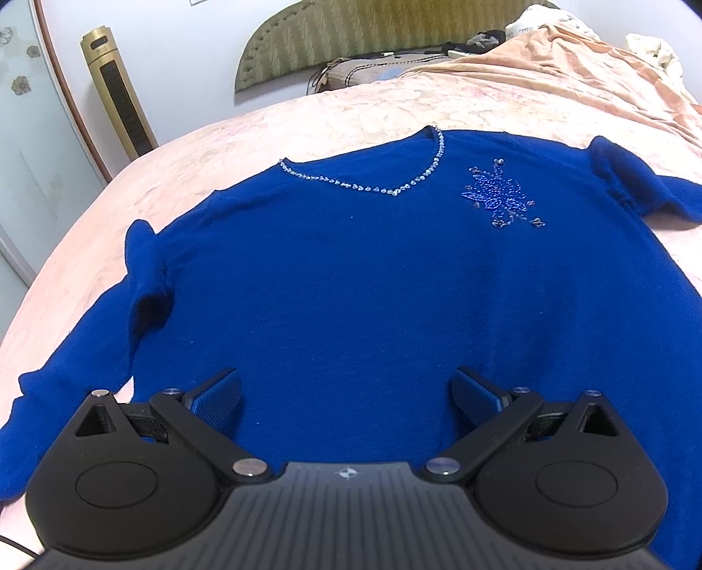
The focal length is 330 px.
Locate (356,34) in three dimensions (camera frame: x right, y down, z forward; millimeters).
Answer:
(53, -1115, 1101)

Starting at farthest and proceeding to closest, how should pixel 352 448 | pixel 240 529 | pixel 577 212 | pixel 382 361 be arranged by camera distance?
pixel 577 212 > pixel 382 361 > pixel 352 448 > pixel 240 529

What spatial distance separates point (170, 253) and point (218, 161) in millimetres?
223

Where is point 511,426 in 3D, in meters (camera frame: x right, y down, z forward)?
(0.043, 0.036, 0.072)

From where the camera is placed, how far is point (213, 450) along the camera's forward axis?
0.210ft

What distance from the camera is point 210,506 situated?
4.5cm

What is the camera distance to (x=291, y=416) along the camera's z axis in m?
0.148

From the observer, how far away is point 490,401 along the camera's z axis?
9.6 cm

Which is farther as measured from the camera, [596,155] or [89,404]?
[596,155]

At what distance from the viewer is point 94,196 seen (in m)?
1.068

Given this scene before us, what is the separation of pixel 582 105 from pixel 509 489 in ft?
1.943

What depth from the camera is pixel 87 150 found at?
3.413 ft

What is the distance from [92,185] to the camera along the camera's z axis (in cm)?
106.5

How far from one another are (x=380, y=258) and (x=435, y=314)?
2.29 inches

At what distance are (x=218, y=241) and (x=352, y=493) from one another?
0.839 ft

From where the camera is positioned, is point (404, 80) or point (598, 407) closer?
point (598, 407)

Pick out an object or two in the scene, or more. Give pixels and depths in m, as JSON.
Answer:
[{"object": "pink bed cover", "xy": [272, 140], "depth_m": 0.438}, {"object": "gold tower fan", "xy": [118, 91], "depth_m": 0.802}, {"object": "royal-blue sweater", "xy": [373, 285], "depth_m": 0.197}, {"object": "green headboard", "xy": [351, 31], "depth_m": 1.085}]

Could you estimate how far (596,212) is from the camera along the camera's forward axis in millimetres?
202
